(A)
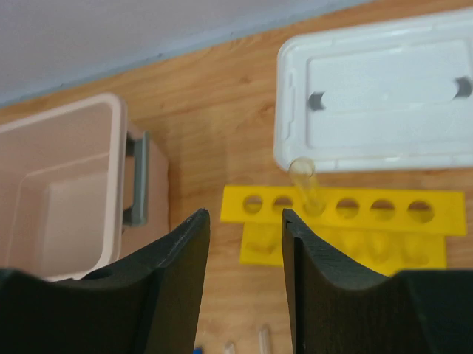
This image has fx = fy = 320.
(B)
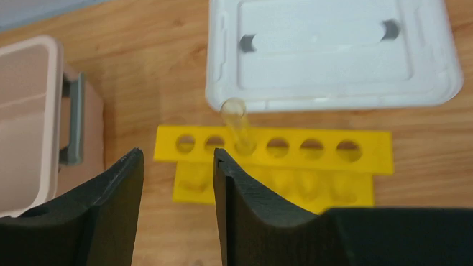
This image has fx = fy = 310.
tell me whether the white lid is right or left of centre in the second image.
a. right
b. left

a

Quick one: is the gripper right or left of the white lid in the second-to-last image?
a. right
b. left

b

